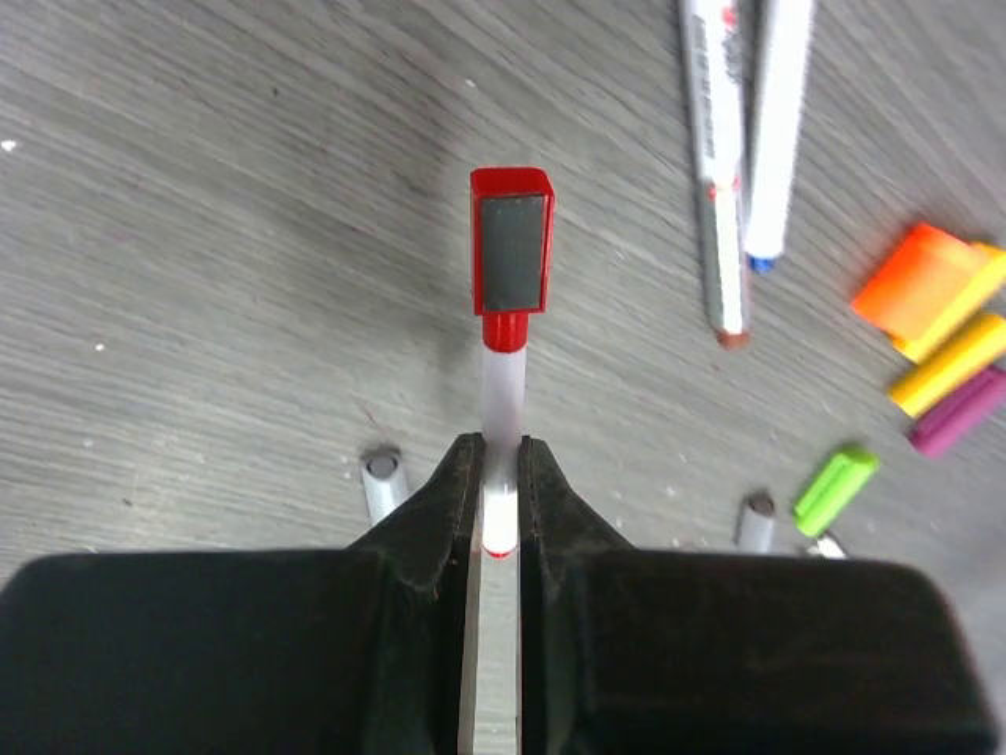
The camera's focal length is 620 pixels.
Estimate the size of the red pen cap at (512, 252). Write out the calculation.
True span ~ 3.4 cm
Edges: (512, 167), (512, 351)
Span in the image = 351 - 167 = 184 px
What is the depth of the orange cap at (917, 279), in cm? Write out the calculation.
True span ~ 2.3 cm
Edges: (890, 257), (948, 305)
Span in the image = sqrt((948 - 890)**2 + (305 - 257)**2) = 75 px
Distance from the camera = focal length * true span / span in the image = 620 * 2.3 / 75 = 19.0 cm
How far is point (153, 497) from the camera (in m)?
0.171
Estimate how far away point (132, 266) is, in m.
0.133
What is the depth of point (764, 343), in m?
0.193
